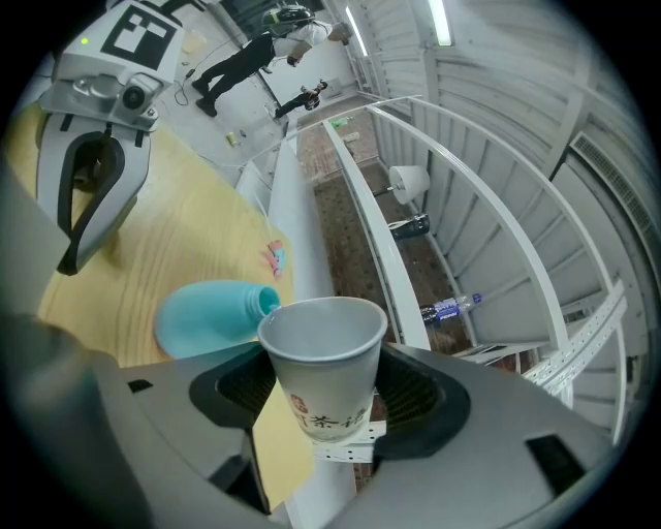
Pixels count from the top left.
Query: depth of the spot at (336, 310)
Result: Around 10.3 cm.
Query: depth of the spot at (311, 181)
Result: Around 161.8 cm.
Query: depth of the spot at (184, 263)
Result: Around 16.6 cm.
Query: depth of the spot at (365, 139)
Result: Around 188.4 cm.
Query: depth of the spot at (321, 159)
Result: Around 203.4 cm.
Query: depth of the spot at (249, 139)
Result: Around 169.8 cm.
